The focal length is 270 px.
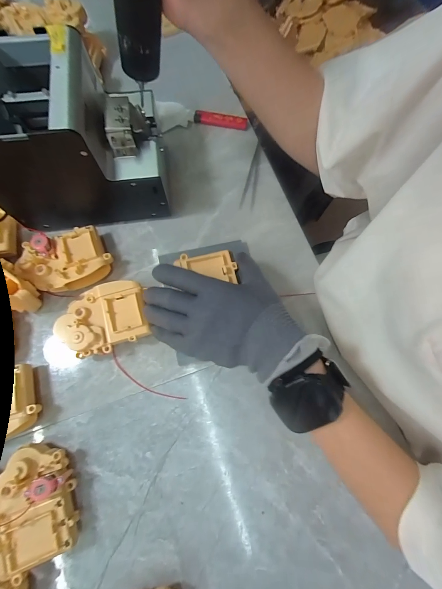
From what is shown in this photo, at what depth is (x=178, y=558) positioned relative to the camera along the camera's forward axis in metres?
0.264

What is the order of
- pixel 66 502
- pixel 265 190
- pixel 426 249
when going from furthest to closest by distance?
pixel 265 190
pixel 66 502
pixel 426 249

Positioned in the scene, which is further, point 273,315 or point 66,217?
point 66,217

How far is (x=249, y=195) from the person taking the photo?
0.375m

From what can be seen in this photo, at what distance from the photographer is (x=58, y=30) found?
0.249 m

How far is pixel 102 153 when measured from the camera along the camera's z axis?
0.287 meters

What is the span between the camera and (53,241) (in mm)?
322

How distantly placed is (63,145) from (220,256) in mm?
171

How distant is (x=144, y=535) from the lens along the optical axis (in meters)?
0.268

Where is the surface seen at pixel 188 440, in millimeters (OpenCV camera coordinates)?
(-35, 159, 292)

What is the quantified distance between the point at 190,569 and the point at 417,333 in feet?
1.000

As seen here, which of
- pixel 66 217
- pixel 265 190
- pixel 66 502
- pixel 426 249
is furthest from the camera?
pixel 265 190

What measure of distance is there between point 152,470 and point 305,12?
1.017 m

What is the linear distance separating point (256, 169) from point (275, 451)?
0.361 m

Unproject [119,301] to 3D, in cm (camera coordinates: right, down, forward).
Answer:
(-11.4, 0.8, 30.1)

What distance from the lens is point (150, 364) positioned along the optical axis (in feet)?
1.028

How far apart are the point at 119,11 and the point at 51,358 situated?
1.081 ft

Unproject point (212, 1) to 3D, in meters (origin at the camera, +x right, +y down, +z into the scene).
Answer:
(-0.006, -0.203, 0.185)

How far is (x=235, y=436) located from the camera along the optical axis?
0.294 metres

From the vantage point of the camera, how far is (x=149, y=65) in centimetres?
23.1

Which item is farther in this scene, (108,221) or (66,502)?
(108,221)

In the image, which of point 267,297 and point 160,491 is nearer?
point 267,297

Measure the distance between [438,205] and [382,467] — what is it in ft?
0.642
